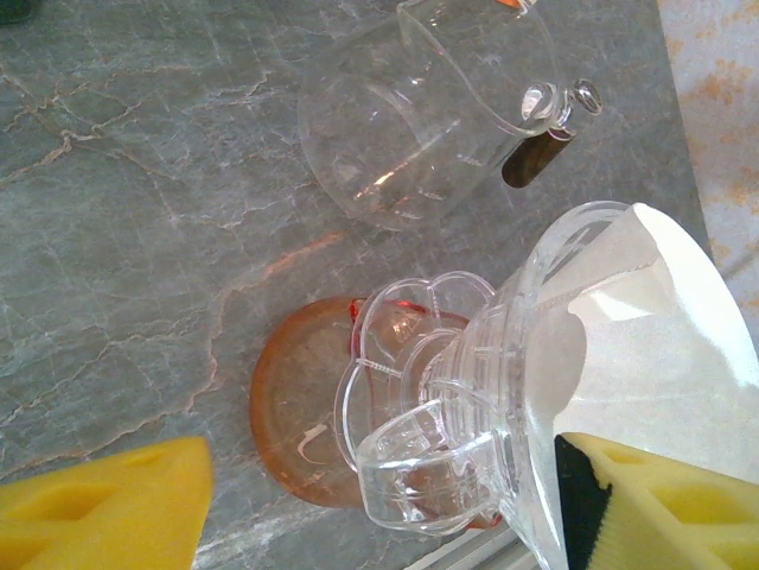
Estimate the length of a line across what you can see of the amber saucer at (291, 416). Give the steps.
True size: about 9.8 cm
Edges: (305, 500), (306, 305)
Apparent size = sqrt((306 - 305)^2 + (500 - 305)^2) = 195 px
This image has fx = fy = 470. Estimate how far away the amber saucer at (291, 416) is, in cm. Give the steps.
Depth = focal length * true size / apparent size = 470 * 9.8 / 195 = 23.6 cm
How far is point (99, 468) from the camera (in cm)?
7.6
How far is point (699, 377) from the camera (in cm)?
13.4
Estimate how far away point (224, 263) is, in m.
0.228
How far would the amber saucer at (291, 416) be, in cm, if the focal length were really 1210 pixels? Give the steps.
Depth = focal length * true size / apparent size = 1210 * 9.8 / 195 = 60.8 cm
